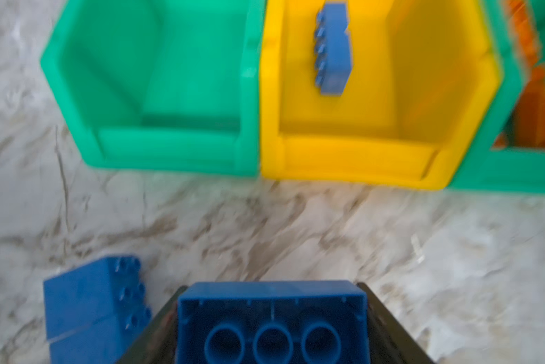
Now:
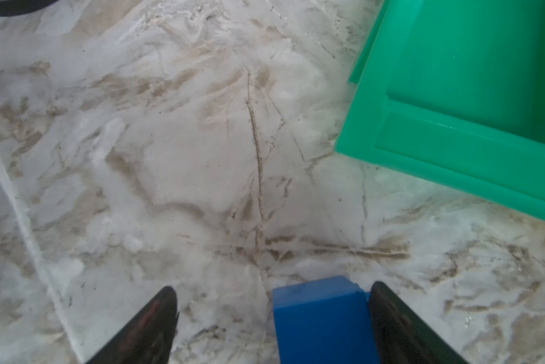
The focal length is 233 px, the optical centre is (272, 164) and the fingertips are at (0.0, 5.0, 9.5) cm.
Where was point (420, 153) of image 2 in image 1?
[140, 154]
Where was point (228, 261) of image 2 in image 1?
[43, 269]
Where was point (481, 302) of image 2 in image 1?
[228, 244]
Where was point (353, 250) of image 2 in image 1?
[137, 234]
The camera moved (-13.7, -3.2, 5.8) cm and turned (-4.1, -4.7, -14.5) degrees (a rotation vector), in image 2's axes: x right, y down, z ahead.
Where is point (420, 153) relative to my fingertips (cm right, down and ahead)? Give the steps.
Same point in image 1: (140, 154)
Lens distortion: small
Corrected for the turn = (140, 154) rotated by (4.1, 4.7, 14.5) degrees = (171, 109)
Shift in x = 171 - 420 = -249 px
Pixels from centre = 171 - 272 = -101 px
Depth = (focal length * move right - pixels from centre * move ahead) / shift = (233 * (-13.7) - (-101) * 5.8) / (-249) = (-3192.1 - (-585.8)) / (-249) = -2606.3 / (-249) = 10.5 cm
Right of the camera = (x - centre x) * depth / focal length = (420 - 272) * 10.5 / 233 = 6.7 cm
Down from the camera = (y - centre y) * depth / focal length = (153 - 164) * 10.5 / 233 = -0.5 cm
From the fingertips = (right, down, depth) - fingertips = (6.7, -0.5, 10.5) - (0.0, 5.0, 9.5) = (6.7, -5.5, 1.0) cm
Between the fingers? no
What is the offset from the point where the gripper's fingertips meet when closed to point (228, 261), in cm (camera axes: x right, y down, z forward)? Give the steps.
Same point in image 1: (43, 269)
Lens distortion: small
Corrected for the turn = (43, 269) rotated by (4.1, 4.7, 14.5) degrees = (67, 191)
Shift in x = 67 - 228 = -161 px
Pixels from centre = 67 - 272 = -205 px
Depth = (focal length * move right - pixels from centre * move ahead) / shift = (233 * (-13.7) - (-205) * 5.8) / (-161) = (-3192.1 - (-1189)) / (-161) = -2003.1 / (-161) = 12.4 cm
Right of the camera: about -2.3 cm
Down from the camera: about 4.8 cm
From the fingertips = (right, down, depth) - fingertips = (-2.3, 4.8, 12.4) - (0.0, 5.0, 9.5) = (-2.3, -0.2, 2.9) cm
Between the fingers? no
